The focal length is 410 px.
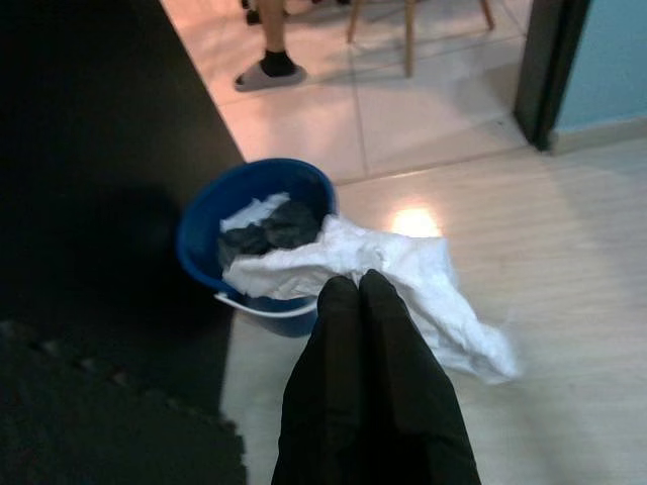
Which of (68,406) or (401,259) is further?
(68,406)

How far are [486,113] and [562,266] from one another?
494 millimetres

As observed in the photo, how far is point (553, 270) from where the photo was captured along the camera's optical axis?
828mm

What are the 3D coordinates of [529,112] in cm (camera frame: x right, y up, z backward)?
(48.8, 31.0, -99.4)

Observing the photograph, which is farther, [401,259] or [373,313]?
[401,259]

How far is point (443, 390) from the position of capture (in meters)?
0.068

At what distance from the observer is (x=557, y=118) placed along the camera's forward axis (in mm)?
909

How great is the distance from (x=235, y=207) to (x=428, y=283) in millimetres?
751

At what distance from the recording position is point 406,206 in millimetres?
989

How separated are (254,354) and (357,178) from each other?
1.692 ft

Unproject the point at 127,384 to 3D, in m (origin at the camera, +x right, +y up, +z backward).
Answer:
(-0.253, -0.183, -0.521)

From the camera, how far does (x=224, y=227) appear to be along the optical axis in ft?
2.631

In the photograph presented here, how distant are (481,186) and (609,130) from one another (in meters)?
0.299

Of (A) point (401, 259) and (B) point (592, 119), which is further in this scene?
(B) point (592, 119)

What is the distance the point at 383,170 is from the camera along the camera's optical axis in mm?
1079

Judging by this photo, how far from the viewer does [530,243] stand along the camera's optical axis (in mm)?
869

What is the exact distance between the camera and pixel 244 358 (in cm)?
83.8
